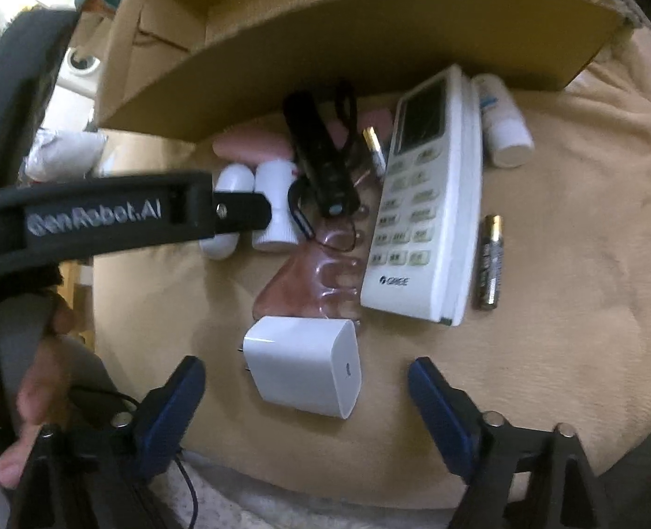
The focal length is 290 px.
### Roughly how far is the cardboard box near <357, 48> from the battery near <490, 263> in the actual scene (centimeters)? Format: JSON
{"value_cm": 11.5}

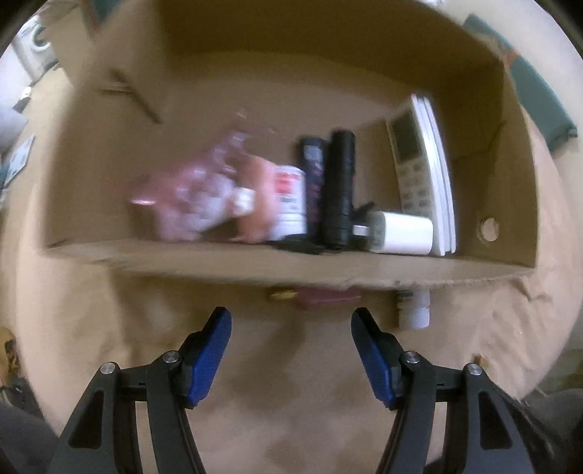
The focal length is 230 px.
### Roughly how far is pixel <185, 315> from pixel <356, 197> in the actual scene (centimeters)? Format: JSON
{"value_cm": 14.8}

